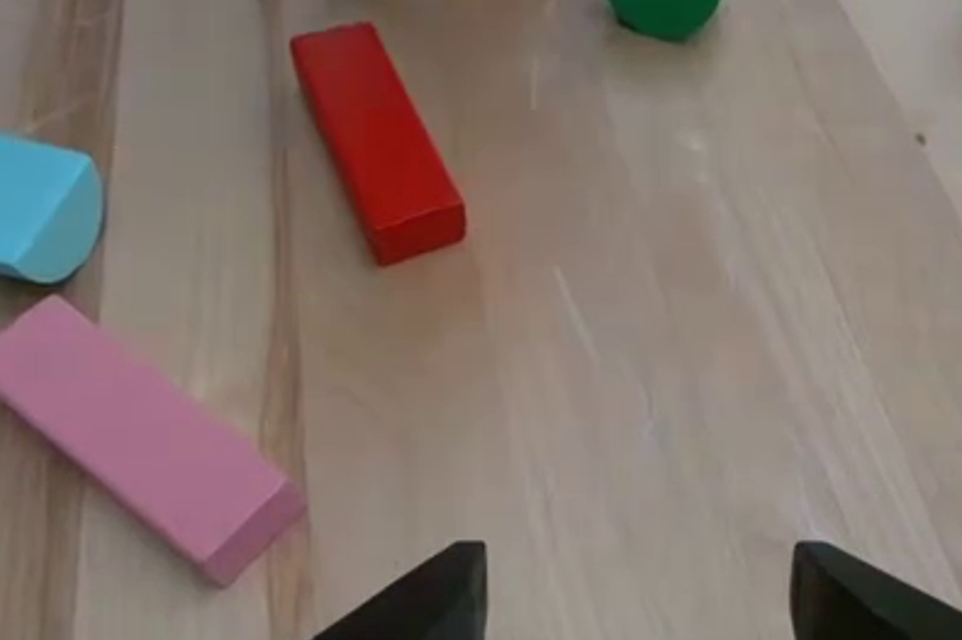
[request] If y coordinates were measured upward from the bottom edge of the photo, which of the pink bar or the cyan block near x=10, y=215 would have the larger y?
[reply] the cyan block
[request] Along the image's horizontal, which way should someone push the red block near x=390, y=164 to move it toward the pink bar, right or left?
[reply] left
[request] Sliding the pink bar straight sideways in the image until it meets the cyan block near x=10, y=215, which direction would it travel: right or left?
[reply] left
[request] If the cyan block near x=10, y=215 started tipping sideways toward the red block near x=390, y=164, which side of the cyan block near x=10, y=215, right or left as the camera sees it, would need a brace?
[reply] right
